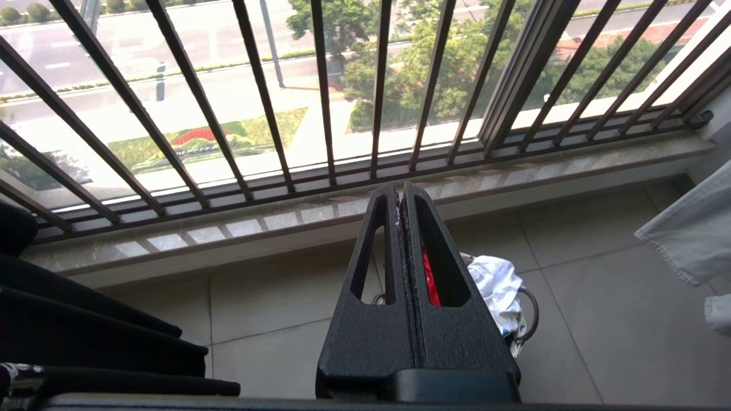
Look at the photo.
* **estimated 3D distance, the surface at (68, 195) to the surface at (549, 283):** 1654 mm
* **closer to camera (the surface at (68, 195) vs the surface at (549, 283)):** the surface at (68, 195)
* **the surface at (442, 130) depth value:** 1294 mm
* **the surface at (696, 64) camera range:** 1272 mm
